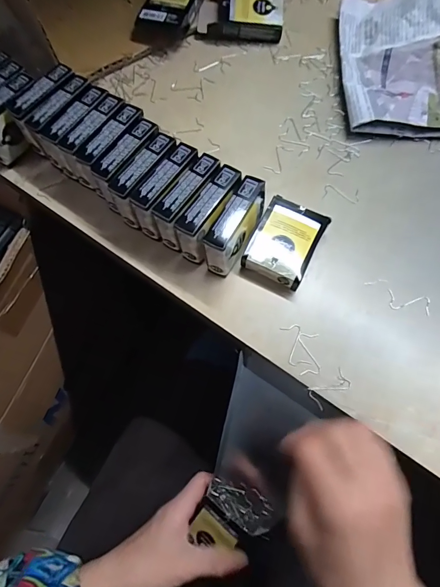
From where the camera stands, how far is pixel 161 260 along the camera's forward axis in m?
0.337

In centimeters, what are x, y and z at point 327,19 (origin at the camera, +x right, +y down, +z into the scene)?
(13.3, -33.8, 44.5)

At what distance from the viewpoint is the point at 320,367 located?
0.302 meters

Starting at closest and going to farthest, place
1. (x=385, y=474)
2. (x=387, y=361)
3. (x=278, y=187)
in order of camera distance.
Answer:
1. (x=385, y=474)
2. (x=387, y=361)
3. (x=278, y=187)

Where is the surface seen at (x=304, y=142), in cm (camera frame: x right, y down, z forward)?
(9.0, -16.0, 38.3)

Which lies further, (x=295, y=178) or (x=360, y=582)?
(x=295, y=178)

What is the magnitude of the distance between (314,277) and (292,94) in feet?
0.722

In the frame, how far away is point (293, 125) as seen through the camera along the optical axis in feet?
1.277

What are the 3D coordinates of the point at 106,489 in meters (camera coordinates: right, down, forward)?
(-0.139, 0.240, 0.442)

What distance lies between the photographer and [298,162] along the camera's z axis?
37.6cm

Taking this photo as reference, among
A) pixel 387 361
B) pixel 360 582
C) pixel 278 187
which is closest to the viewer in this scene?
pixel 360 582

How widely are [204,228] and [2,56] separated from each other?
26.5cm

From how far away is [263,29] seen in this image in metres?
0.421

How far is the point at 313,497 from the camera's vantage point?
229mm

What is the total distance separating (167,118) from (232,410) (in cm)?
31.1

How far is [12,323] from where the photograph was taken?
0.425 meters

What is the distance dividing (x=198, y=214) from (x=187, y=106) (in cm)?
18.2

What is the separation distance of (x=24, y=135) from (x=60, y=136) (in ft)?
0.220

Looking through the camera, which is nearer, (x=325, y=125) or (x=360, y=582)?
(x=360, y=582)

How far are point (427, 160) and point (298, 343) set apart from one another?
0.786 feet

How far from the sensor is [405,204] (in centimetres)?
35.2

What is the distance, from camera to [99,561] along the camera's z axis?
31.7 centimetres
